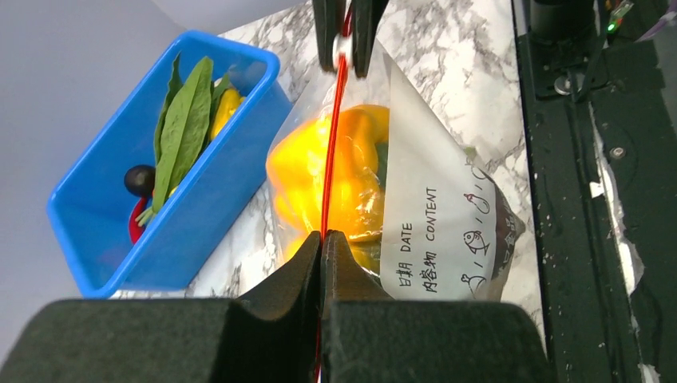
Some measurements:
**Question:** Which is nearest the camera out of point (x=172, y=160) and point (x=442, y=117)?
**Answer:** Point (x=442, y=117) is in front.

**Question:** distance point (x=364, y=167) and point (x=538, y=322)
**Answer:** Straight line: 0.257 m.

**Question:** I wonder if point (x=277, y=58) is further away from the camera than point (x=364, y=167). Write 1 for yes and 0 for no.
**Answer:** 1

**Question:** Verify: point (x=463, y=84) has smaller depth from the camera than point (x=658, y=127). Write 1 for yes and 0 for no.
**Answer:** 0

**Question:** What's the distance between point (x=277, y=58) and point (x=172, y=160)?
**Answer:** Roughly 0.234 m in a straight line.

